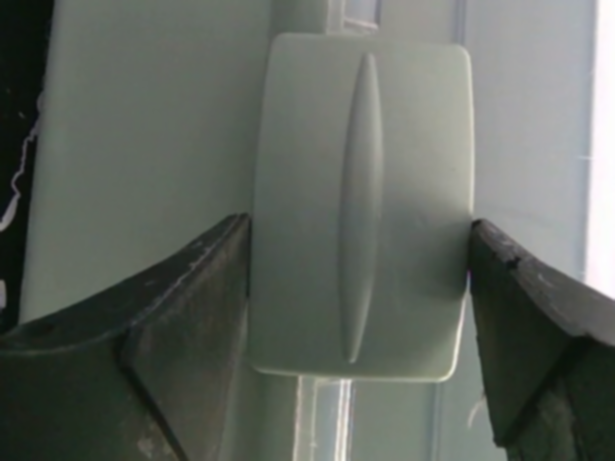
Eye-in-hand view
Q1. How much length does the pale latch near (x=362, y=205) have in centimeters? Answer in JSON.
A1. {"estimate_cm": 8.8}

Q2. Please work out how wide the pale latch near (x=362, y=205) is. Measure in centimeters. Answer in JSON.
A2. {"estimate_cm": 5.5}

